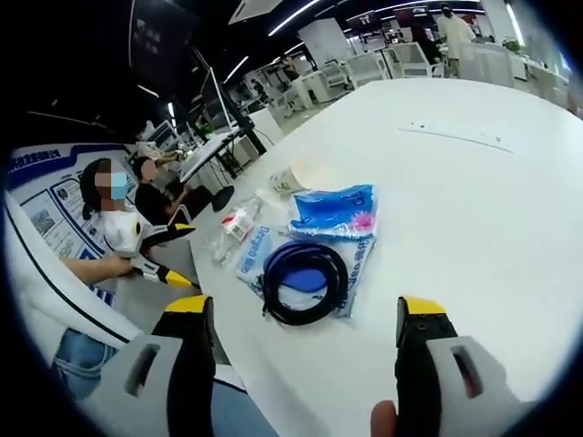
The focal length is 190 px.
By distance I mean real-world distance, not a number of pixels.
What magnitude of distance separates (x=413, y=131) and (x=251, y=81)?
548.8 centimetres

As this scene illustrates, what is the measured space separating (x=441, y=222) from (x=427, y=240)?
35mm

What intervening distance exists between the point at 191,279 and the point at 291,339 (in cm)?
30.9

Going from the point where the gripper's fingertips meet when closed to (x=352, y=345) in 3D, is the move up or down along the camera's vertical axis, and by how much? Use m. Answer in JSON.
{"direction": "down", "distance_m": 0.083}

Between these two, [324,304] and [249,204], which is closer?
[324,304]

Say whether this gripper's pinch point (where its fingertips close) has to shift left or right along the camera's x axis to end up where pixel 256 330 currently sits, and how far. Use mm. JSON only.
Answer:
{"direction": "left", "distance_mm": 72}

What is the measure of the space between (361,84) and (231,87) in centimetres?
390.5

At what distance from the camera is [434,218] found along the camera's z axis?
21.1cm

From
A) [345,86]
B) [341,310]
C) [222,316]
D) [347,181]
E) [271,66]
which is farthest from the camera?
[271,66]

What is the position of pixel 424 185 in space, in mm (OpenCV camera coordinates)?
(193, -44, 254)

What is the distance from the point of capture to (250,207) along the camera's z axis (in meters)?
0.376

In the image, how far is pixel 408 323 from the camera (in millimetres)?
73

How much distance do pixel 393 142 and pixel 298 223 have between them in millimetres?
278

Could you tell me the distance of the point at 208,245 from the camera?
13.72 inches

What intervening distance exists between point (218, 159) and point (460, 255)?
1.817 m

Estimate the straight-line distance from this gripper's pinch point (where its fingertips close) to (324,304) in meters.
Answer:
0.075

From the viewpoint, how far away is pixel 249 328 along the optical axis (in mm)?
230

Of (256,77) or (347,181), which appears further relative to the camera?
(256,77)

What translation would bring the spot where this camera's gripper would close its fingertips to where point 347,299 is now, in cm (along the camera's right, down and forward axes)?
(3.8, 3.4, 5.5)

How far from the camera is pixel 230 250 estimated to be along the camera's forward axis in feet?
1.177

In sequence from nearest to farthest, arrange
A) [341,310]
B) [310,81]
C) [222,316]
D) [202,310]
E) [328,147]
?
[202,310] → [341,310] → [222,316] → [328,147] → [310,81]

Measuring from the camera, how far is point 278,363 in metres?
0.177

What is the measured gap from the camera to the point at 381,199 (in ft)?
0.921

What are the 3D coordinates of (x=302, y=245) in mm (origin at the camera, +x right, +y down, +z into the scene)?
(3, 44, 260)

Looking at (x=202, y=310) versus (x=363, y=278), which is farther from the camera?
(x=363, y=278)

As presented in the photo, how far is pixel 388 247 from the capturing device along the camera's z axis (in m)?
0.223

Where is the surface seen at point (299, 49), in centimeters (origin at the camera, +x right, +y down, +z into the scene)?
(-3.4, -445.2, 381.7)
